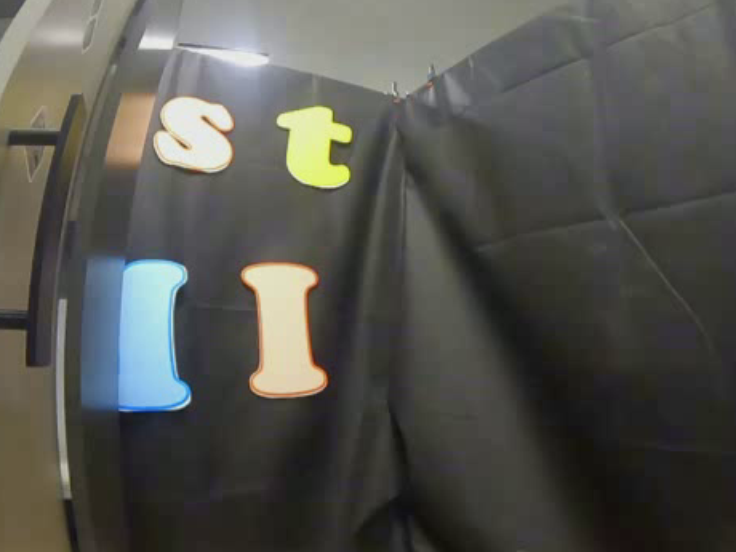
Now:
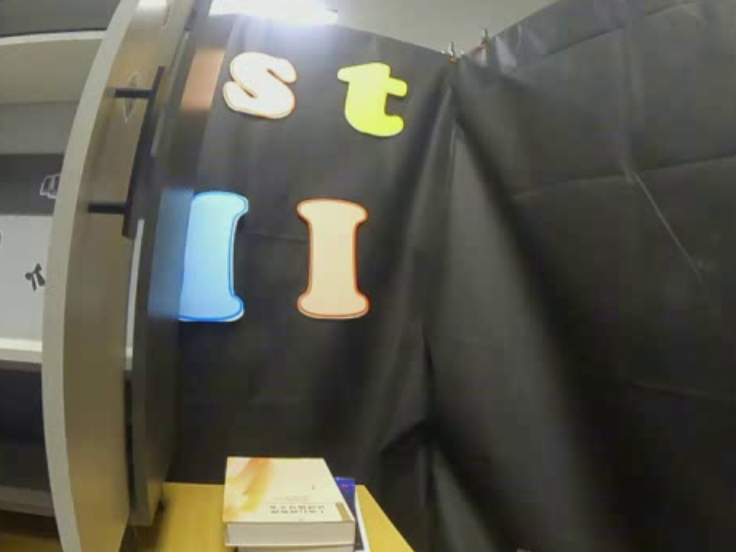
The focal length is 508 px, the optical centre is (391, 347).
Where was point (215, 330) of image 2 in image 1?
[161, 420]
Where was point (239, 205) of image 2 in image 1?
[176, 275]
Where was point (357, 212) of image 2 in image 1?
[307, 275]
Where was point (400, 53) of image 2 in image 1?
[342, 95]
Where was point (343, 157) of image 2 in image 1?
[287, 214]
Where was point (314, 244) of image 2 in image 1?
[262, 314]
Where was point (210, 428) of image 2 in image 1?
[168, 529]
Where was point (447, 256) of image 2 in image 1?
[405, 316]
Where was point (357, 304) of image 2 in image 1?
[315, 379]
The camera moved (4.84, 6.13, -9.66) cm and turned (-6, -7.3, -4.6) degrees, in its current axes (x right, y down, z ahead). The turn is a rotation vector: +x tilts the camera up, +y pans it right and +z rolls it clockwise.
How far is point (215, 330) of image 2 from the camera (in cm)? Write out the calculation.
Same point in image 1: (161, 420)
Lens distortion: too large to triangulate
Depth ≈ 96.0 cm
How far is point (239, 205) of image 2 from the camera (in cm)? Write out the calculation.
Same point in image 1: (176, 275)
Lens distortion: too large to triangulate
Depth ≈ 94.7 cm
